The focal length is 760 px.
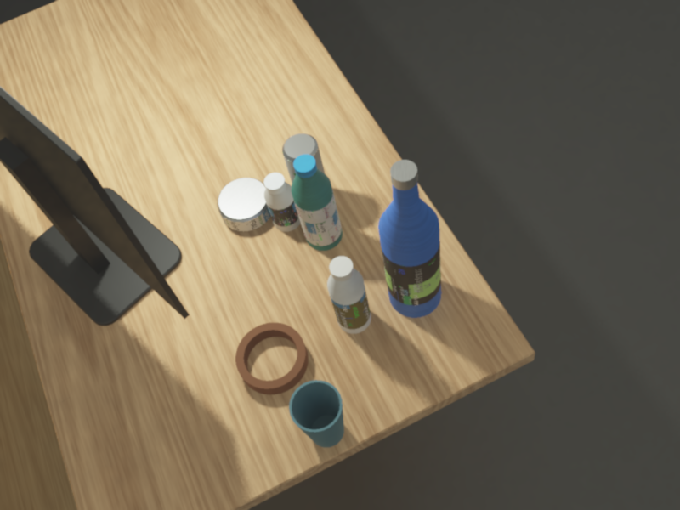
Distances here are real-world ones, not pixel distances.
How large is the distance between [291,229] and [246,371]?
9.69 inches

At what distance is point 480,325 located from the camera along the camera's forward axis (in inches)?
42.18

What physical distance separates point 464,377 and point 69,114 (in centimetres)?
85.3

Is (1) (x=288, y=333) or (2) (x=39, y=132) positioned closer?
(2) (x=39, y=132)

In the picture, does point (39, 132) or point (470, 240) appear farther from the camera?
point (470, 240)

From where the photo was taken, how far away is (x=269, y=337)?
1101mm

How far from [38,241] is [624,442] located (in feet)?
3.882

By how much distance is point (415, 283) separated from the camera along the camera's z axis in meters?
1.000

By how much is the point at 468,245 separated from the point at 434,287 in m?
0.818

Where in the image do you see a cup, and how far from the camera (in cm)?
(318, 412), 101.8 cm

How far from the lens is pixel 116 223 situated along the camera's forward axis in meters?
0.795

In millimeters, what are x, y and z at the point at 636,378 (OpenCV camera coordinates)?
(627, 262, 1617)

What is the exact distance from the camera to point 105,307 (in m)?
1.152

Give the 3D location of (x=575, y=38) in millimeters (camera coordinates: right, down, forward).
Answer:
(652, -600, 2119)

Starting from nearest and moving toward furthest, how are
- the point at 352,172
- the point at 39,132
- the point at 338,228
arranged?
the point at 39,132 → the point at 338,228 → the point at 352,172

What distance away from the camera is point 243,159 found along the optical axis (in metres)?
1.275

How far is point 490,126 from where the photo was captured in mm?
2003

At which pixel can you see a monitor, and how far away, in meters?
(86, 200), 0.844 meters

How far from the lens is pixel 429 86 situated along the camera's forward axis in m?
2.099

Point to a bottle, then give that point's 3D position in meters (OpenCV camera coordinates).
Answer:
(315, 205), at (-0.034, -0.069, 1.060)
